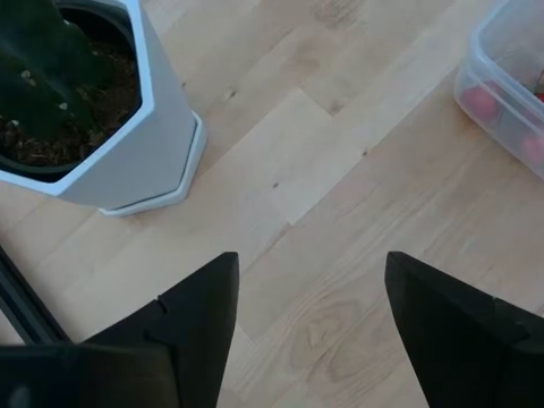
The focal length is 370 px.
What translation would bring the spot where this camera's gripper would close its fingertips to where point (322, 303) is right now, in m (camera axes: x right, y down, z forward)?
(0.030, 0.064, 0.199)

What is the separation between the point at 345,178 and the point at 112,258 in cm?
22.3

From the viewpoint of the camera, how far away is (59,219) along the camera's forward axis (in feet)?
1.149

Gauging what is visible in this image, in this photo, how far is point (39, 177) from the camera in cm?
21.7

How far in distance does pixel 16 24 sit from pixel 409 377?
1.113 feet

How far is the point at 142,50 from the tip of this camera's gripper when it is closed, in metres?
0.177

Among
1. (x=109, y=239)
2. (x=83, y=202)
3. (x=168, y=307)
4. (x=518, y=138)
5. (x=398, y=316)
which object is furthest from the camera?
(x=109, y=239)

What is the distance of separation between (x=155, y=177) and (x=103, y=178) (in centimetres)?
5.6

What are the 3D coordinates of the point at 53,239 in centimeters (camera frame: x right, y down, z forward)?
(-20.4, 3.3, 34.7)

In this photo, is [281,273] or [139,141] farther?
[281,273]

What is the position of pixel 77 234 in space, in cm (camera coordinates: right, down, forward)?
(-18.1, 2.8, 34.5)

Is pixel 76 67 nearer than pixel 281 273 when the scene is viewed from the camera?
Yes

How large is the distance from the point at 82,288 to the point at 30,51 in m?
0.222

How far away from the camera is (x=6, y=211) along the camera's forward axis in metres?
0.358

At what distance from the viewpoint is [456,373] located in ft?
0.231

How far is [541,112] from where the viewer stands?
0.235 metres

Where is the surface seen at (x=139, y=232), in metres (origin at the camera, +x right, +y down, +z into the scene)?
(-0.121, 0.026, 0.339)

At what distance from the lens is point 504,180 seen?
31.1 centimetres

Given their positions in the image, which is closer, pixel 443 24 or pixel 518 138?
pixel 518 138

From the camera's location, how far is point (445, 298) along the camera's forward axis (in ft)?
0.241

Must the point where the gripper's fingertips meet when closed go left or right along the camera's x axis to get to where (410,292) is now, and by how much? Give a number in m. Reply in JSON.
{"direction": "right", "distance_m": 0.021}

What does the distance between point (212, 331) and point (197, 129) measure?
0.895 feet

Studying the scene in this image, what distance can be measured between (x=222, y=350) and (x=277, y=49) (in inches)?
13.10

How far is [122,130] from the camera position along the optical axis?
0.677 feet

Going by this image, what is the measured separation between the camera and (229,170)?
34.1 centimetres

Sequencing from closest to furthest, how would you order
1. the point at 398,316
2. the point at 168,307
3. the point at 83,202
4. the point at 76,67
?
the point at 168,307, the point at 398,316, the point at 76,67, the point at 83,202

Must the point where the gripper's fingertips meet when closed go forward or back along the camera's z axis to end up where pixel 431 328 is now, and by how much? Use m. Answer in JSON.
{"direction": "back", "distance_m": 0.030}
